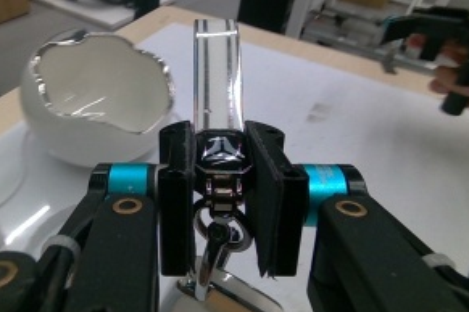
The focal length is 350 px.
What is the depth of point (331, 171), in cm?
8.1
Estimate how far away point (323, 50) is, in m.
0.65
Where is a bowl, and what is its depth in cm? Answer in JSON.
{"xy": [97, 87], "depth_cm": 35.7}
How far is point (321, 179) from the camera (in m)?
0.08
